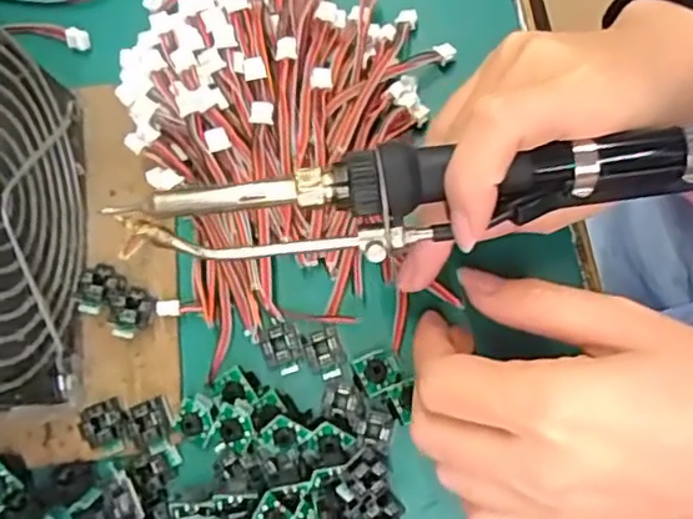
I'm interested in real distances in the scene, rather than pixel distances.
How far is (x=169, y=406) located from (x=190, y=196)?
0.316ft

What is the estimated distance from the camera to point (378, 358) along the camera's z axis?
27.3cm

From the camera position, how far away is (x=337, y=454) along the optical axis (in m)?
0.263

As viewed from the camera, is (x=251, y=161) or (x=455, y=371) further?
(x=251, y=161)

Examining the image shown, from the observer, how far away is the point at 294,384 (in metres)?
0.281

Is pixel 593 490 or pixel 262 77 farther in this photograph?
pixel 262 77

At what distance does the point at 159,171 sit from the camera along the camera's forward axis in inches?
11.29

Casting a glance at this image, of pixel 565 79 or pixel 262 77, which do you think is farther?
pixel 262 77

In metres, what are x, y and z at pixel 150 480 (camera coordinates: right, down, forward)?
(-0.067, 0.076, 0.271)

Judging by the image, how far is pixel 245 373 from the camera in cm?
27.6

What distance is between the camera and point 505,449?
0.712 ft

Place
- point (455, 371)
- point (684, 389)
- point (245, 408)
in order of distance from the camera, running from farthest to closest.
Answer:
point (245, 408) > point (455, 371) > point (684, 389)

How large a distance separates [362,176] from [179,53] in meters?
0.103

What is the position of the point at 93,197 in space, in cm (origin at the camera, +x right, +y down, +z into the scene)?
(-9.8, -2.5, 29.9)

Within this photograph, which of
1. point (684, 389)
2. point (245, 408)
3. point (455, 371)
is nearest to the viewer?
point (684, 389)

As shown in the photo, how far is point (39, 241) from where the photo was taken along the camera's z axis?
26.3 centimetres

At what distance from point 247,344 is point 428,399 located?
0.271 feet

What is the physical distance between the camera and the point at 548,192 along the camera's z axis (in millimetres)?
224

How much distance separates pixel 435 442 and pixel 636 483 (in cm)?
6.2

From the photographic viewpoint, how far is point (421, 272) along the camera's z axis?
246 mm

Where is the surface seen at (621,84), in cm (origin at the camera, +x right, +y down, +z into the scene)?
(8.6, -5.5, 21.5)

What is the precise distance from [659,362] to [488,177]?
0.247 ft

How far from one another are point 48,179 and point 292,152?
0.281 ft
